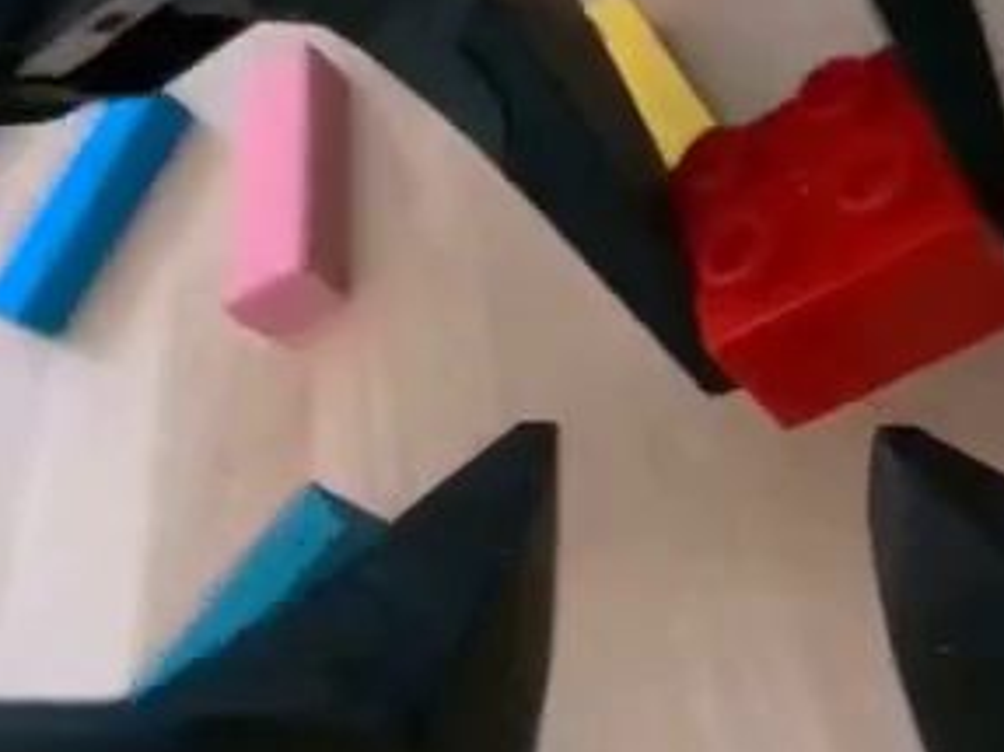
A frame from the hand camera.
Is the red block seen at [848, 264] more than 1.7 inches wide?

No

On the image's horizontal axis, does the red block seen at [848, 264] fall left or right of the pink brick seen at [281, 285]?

Right

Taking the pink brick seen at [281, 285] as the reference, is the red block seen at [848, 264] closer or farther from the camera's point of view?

Closer

